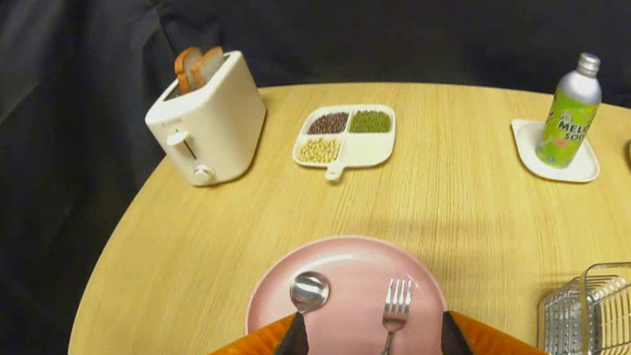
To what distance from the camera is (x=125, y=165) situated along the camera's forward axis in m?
0.888

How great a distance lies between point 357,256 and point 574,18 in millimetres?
679

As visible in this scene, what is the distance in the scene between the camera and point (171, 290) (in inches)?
14.38

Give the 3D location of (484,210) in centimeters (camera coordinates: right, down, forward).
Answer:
(20.8, 4.6, 33.3)

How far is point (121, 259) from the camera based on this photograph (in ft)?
1.412

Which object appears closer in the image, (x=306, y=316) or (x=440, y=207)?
(x=306, y=316)

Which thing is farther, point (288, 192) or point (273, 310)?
point (288, 192)

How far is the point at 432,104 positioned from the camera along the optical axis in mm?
526

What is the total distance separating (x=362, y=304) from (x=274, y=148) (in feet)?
1.112

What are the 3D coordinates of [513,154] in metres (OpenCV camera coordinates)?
(0.296, -0.046, 0.388)

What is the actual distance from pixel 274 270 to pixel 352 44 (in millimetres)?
620

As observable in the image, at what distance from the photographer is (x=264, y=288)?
30.7cm

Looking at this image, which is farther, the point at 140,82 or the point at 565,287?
the point at 140,82

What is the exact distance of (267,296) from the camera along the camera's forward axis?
0.307 meters

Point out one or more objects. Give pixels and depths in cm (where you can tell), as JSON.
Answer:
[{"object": "spoon", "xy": [309, 291], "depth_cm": 30.3}, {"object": "fork", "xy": [385, 350], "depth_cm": 23.9}, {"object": "cream toaster", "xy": [208, 120], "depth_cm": 40.0}, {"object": "green bottle", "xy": [569, 114], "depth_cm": 27.5}, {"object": "wire cutlery holder", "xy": [598, 313]}, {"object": "pink plate", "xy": [348, 268], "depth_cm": 31.8}]

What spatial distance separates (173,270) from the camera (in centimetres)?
38.9

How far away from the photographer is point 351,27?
63.3cm

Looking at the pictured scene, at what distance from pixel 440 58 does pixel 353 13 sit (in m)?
0.236
